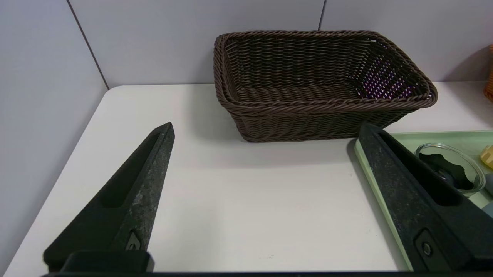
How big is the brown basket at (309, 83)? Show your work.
Physical span ≈ 29.7 cm
Opposite edges: (215, 87), (430, 81)
Span in pixels = √((430 − 215)² + (87 − 81)²) = 215 px
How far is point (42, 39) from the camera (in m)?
0.33
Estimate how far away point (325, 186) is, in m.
0.34
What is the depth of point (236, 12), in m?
0.41
